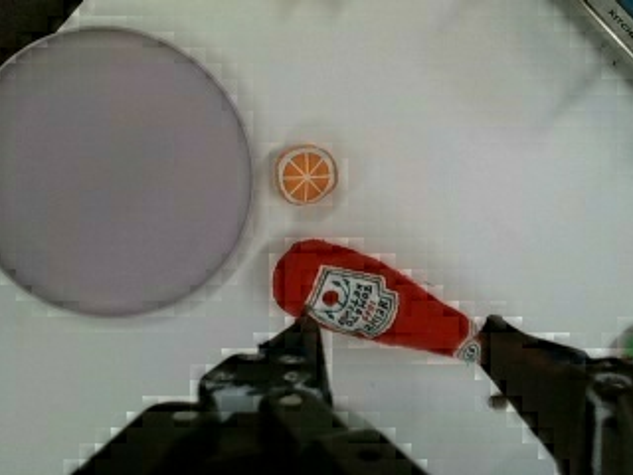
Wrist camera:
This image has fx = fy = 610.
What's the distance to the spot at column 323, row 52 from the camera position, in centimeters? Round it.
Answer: approximately 56 centimeters
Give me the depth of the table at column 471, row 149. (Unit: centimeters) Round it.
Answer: approximately 56 centimeters
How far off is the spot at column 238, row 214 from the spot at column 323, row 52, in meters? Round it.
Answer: approximately 0.17 meters
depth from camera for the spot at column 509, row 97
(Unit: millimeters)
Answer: approximately 567 millimeters
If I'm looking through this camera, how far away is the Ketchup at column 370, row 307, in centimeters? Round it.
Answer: approximately 51 centimeters
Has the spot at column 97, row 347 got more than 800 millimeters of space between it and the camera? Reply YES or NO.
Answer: NO
